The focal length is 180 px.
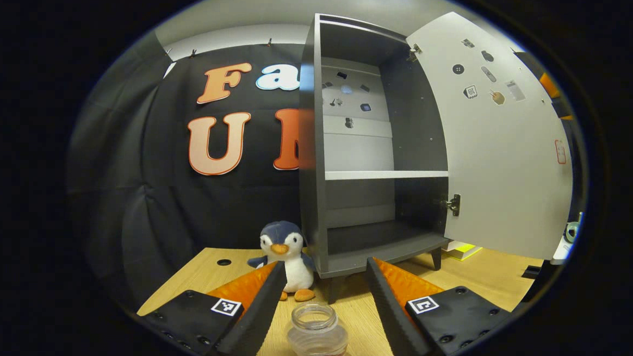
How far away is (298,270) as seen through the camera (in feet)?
1.09

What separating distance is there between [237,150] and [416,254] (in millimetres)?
725

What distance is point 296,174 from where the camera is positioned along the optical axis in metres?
0.69

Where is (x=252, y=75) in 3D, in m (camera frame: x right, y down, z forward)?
(-0.335, -0.604, 0.709)

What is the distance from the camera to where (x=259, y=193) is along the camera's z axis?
0.67 meters

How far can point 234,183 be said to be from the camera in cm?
64.8

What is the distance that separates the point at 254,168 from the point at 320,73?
499 millimetres

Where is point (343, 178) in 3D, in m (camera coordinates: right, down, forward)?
(0.046, 0.000, 0.285)

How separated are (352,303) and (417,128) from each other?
0.60m

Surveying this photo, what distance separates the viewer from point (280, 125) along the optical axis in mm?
687

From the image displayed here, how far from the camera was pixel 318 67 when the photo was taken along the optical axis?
0.27 metres

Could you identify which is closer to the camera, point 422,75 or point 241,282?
point 241,282

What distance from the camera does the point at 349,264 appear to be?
30.1 cm

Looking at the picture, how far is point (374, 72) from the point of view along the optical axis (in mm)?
642

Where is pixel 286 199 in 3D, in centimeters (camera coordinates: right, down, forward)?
(-11.9, 9.6, 68.4)

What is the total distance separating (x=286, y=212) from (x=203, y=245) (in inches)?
18.05

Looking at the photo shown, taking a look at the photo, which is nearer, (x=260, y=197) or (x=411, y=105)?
(x=411, y=105)

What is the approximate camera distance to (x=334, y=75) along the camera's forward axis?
603mm

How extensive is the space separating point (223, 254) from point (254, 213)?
242 millimetres

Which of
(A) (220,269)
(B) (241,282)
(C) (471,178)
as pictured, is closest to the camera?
(B) (241,282)

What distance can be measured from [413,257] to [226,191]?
30.28 inches

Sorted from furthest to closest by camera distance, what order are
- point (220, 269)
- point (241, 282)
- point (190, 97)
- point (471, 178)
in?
point (190, 97)
point (220, 269)
point (471, 178)
point (241, 282)
